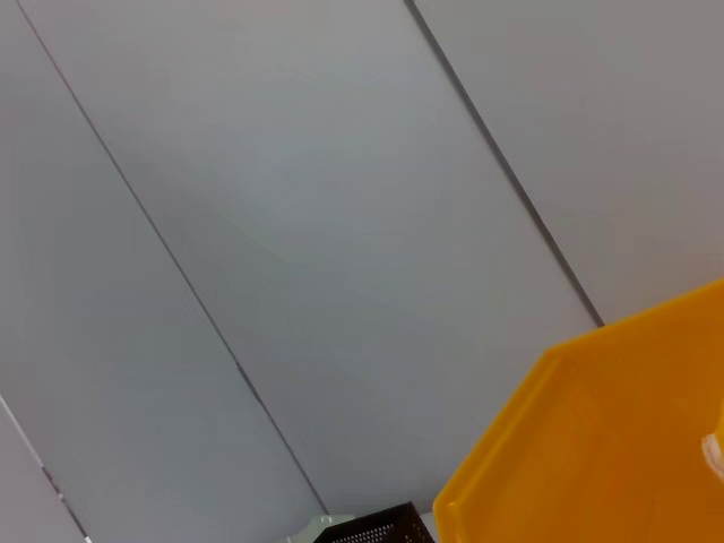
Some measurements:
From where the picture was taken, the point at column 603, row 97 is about 469 mm away.
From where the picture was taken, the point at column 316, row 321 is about 676 mm away.
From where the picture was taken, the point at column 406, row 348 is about 631 mm away.
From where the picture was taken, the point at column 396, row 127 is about 558 mm away.
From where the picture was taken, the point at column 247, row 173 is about 653 mm away.
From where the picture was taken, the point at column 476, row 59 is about 505 mm away.
